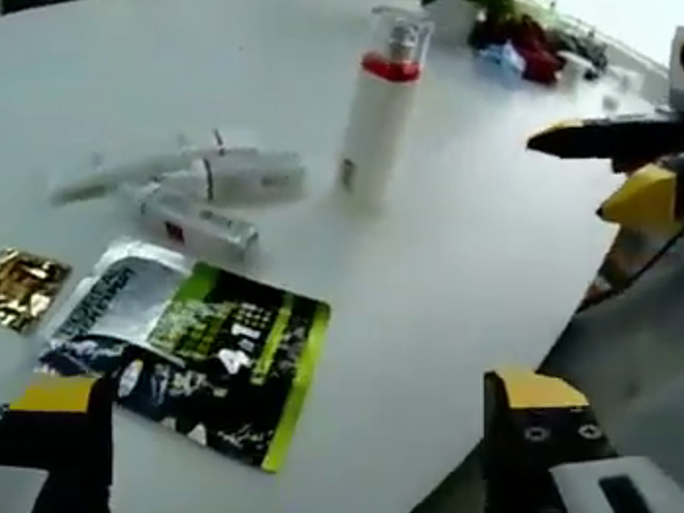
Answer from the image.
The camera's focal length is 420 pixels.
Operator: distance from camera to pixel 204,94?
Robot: 459 mm
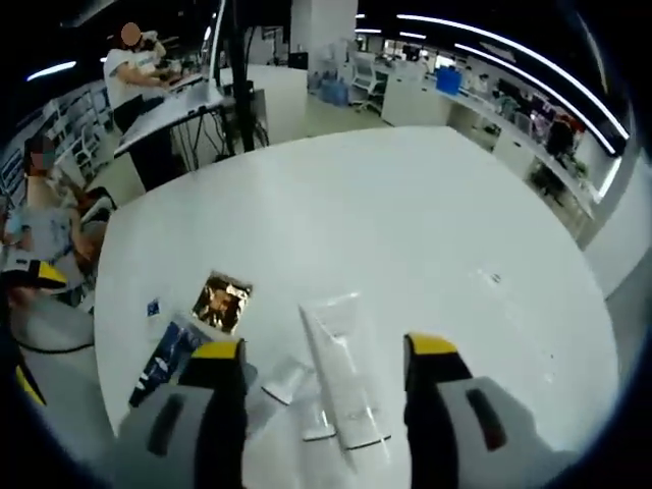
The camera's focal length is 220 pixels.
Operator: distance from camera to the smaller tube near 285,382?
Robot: 155 mm
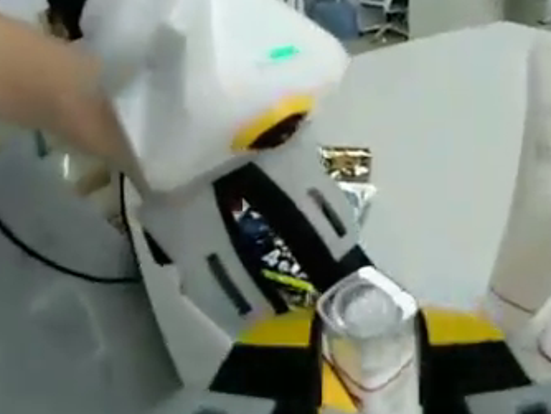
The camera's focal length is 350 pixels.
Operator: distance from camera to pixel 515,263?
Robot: 159 mm
